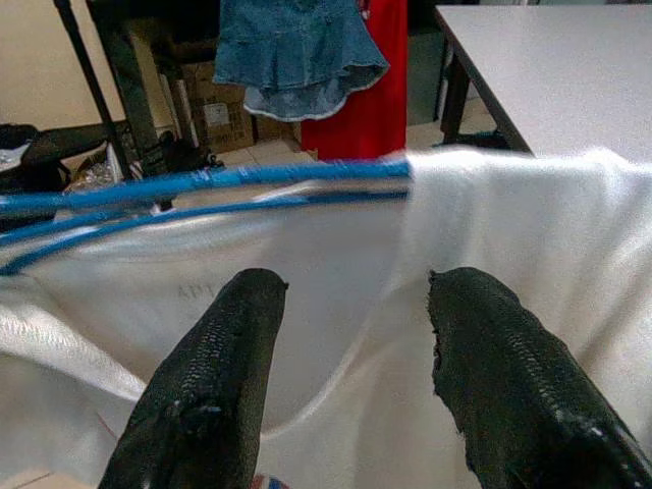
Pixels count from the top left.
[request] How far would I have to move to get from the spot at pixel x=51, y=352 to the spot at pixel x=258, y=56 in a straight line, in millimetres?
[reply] 976 millimetres
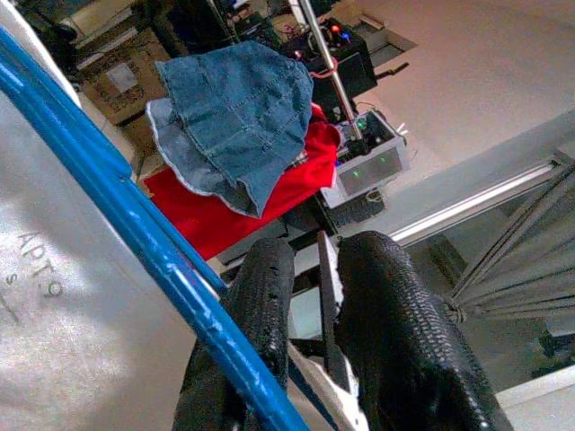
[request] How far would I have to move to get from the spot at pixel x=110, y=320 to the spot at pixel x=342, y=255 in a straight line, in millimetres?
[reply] 80 millimetres
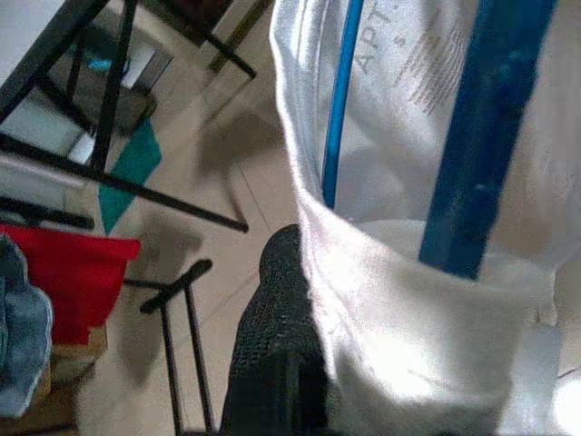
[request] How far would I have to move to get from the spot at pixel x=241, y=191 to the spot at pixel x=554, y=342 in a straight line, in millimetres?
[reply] 862 millimetres
